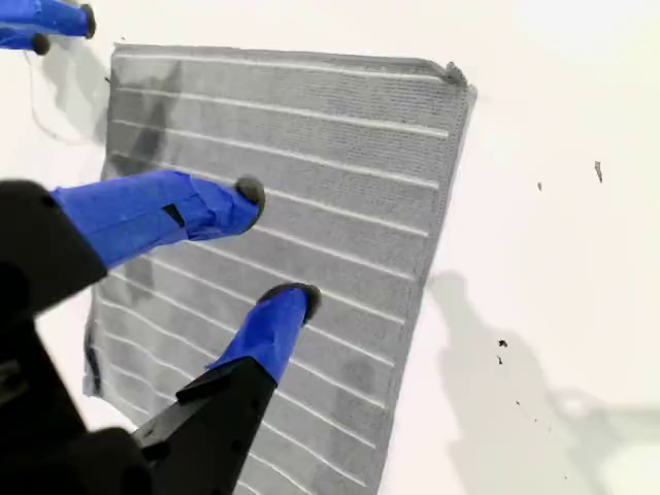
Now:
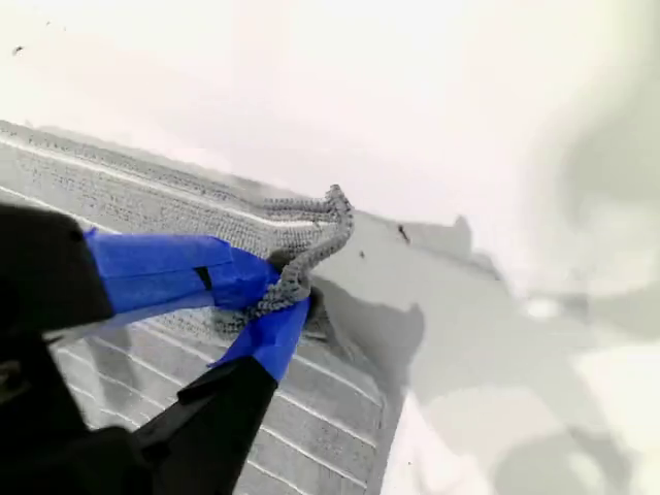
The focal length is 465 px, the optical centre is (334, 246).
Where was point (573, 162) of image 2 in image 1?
out of view
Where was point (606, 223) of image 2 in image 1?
out of view
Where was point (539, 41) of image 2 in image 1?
out of view
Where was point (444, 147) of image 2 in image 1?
out of view
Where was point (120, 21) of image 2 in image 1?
out of view
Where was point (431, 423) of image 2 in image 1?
[570, 427]
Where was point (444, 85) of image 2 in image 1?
out of view
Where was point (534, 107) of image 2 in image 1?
out of view
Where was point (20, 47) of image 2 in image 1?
out of view
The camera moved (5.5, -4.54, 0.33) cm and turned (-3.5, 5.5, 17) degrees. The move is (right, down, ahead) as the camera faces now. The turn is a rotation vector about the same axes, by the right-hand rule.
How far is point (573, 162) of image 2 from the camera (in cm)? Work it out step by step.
Match in image 1: out of view, so can't triangulate
Depth ≈ 16.2 cm
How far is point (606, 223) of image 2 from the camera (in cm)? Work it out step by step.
Match in image 1: out of view, so can't triangulate
Depth ≈ 16.3 cm
